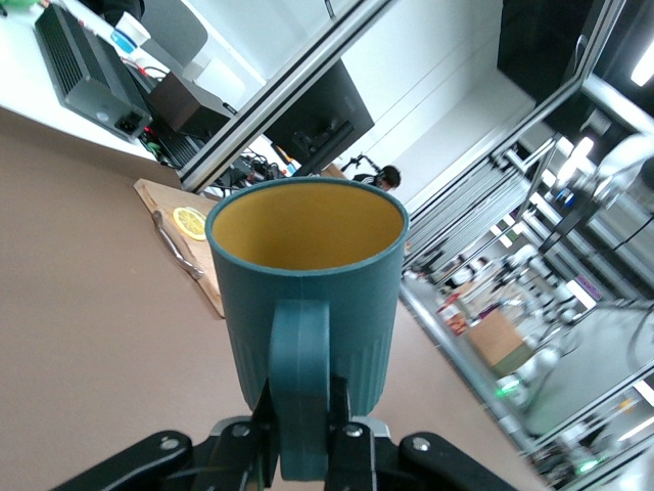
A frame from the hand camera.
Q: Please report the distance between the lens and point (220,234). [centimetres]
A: Its depth is about 15.2 centimetres.
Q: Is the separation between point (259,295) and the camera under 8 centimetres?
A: no
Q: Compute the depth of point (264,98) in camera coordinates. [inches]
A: 25.1 inches.
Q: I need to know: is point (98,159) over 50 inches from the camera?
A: no
